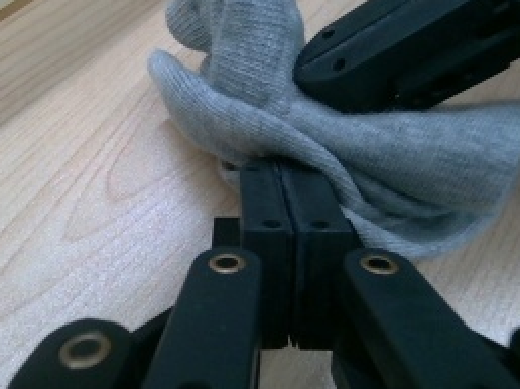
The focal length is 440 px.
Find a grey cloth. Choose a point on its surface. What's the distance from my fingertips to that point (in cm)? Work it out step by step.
Where the fingertips would meet: pixel (271, 198), depth ~ 11.4 cm
Grey cloth: pixel (420, 168), depth ~ 7.8 cm
Forward = object depth - fingertip depth = 7.8 - 11.4 = -3.6 cm
Right of the fingertips ~ 2.4 cm
Down from the fingertips ~ -0.8 cm
Straight-line distance = sqrt(forward**2 + right**2 + down**2) = sqrt((-3.6)**2 + 2.4**2 + (-0.8)**2) = 4.4 cm
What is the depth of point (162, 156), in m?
0.127
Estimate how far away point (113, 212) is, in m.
0.118
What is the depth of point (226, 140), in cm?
9.3
